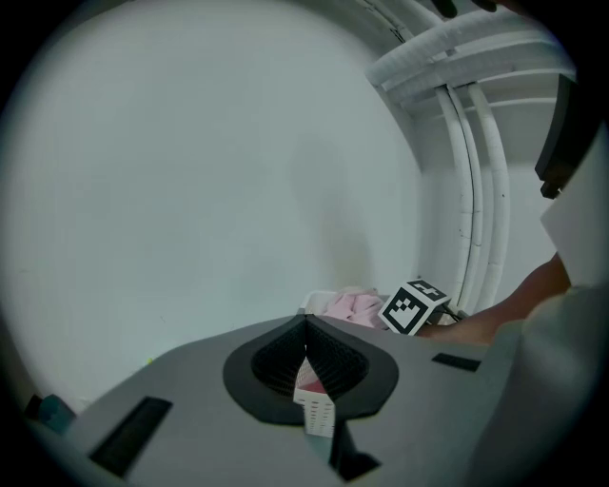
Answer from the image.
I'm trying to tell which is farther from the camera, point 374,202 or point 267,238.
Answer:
Point 374,202
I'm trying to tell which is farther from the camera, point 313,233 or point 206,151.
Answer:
Point 313,233
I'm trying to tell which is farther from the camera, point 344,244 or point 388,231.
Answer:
Point 388,231
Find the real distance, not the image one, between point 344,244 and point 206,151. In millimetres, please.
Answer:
485 millimeters
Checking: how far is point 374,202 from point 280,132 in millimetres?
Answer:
436 millimeters
